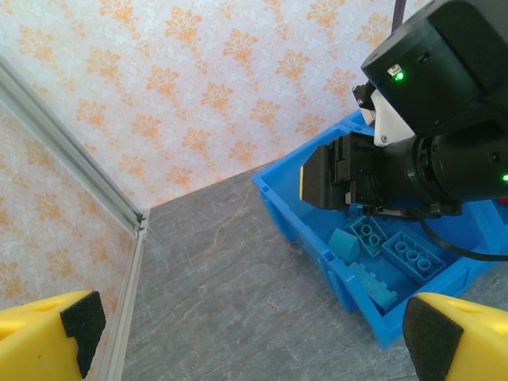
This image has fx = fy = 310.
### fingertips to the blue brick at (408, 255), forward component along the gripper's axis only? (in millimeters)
232 mm.

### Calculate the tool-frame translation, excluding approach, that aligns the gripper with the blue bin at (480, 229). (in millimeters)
Right: 218 mm / down: 91 mm.

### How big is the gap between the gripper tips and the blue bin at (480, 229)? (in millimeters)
301 mm.

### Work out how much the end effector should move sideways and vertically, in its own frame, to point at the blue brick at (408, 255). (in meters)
Right: 0.183 m / down: 0.157 m.

